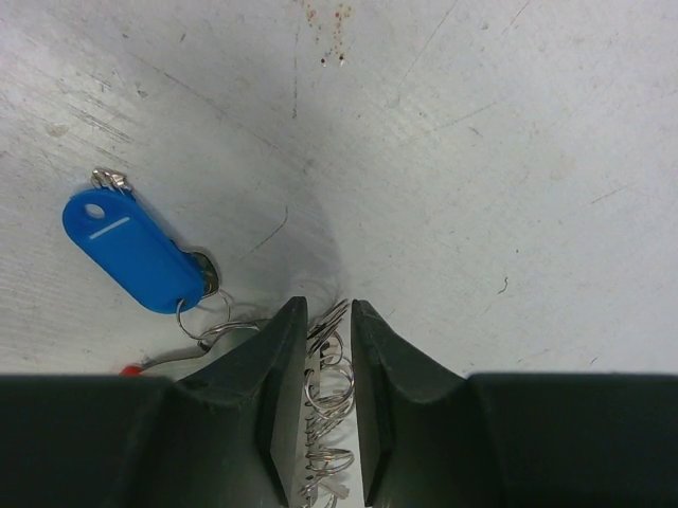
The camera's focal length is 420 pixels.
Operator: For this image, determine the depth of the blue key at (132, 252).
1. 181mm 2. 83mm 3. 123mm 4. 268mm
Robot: 3
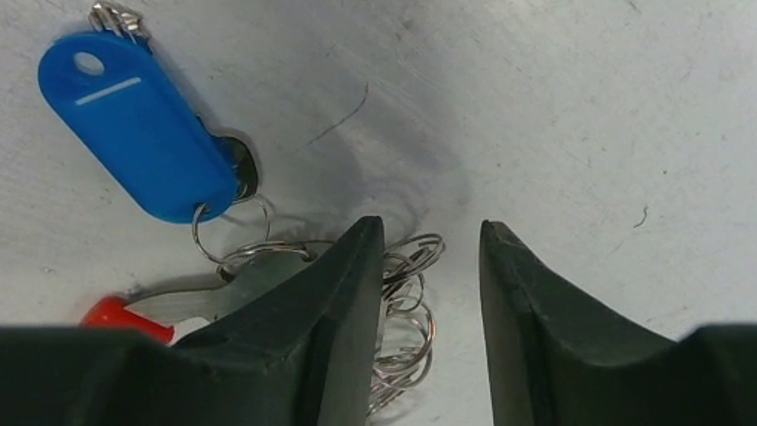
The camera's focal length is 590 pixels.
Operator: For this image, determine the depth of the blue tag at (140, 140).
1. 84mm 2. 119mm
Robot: 2
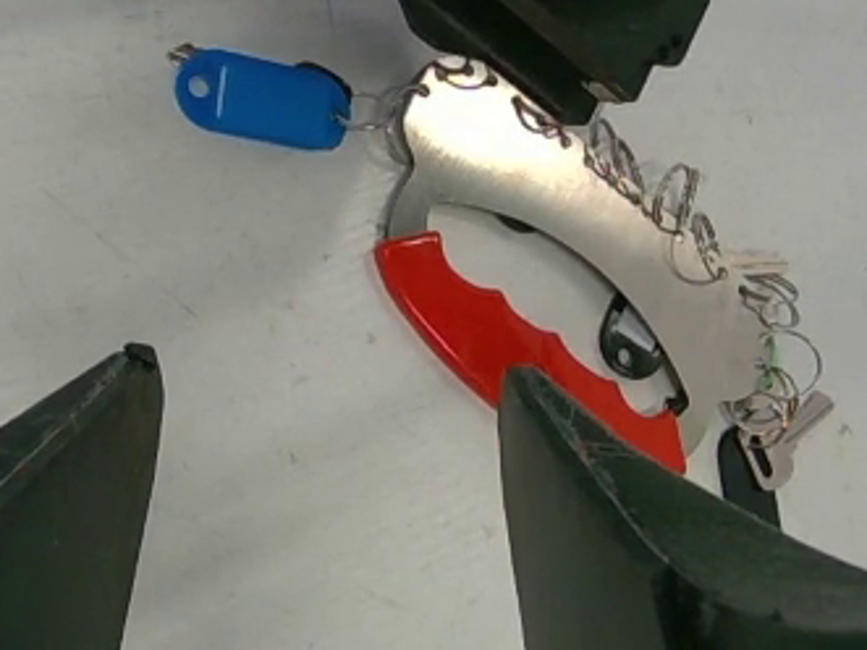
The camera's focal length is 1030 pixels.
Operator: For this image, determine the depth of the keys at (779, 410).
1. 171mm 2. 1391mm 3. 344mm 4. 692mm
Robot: 3
